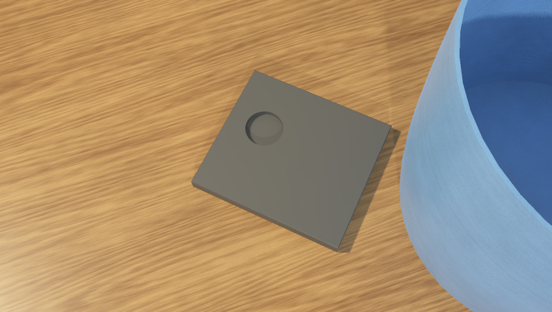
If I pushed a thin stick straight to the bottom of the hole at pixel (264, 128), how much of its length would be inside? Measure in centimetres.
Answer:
Around 0.3 centimeters
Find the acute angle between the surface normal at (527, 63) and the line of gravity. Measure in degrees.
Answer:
Around 82°
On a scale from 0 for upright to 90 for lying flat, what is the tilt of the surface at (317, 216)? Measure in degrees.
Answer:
Around 90°
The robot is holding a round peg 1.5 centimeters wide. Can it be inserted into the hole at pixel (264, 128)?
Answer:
Yes
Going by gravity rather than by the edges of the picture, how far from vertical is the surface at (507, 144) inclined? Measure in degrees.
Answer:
Around 90°
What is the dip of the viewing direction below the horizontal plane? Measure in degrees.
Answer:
Around 67°
